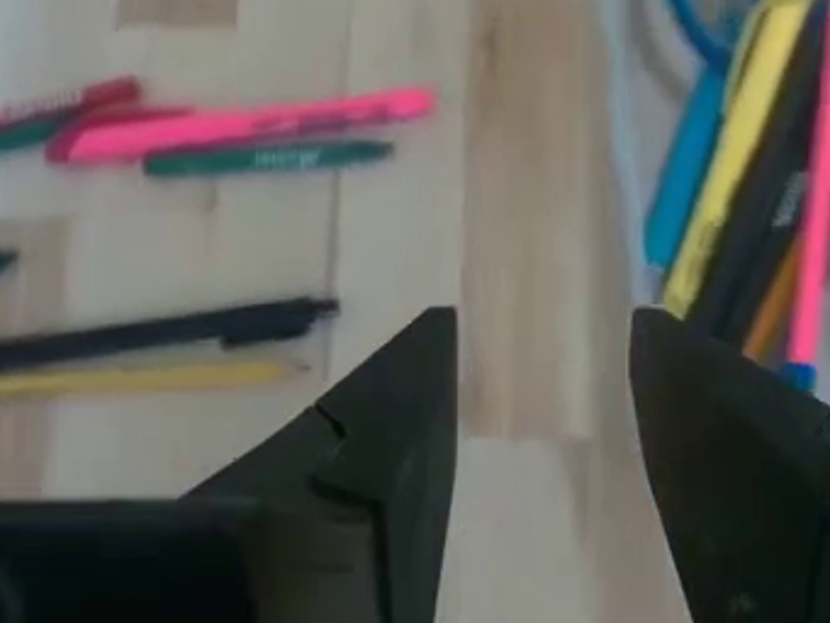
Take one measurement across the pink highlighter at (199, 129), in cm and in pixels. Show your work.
Physical span ≈ 13.6 cm
Opposite edges: (51, 140), (427, 113)
Apparent span = √((427 - 51)² + (140 - 113)²) = 377 px
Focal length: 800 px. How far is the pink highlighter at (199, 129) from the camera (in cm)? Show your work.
Distance from the camera = focal length · physical span / apparent span = 800 · 13.6 / 377 = 28.9 cm
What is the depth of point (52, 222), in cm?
28.2
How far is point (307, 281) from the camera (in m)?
0.276
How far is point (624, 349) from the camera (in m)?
0.269
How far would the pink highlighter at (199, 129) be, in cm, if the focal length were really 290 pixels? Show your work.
Distance from the camera = focal length · physical span / apparent span = 290 · 13.6 / 377 = 10.5 cm
